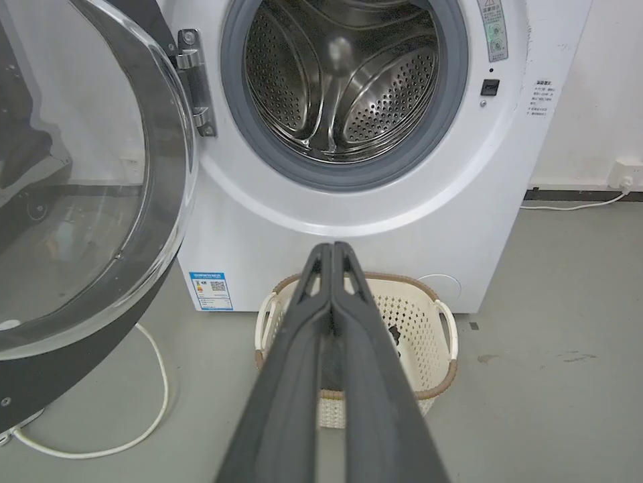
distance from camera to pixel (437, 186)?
Somewhere near 0.534 meters.
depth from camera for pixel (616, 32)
0.801 meters from the camera.
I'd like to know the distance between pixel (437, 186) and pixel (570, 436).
About 0.477 meters apart.
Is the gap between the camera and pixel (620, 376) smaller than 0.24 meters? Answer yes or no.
no
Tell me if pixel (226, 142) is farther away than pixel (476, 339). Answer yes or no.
no
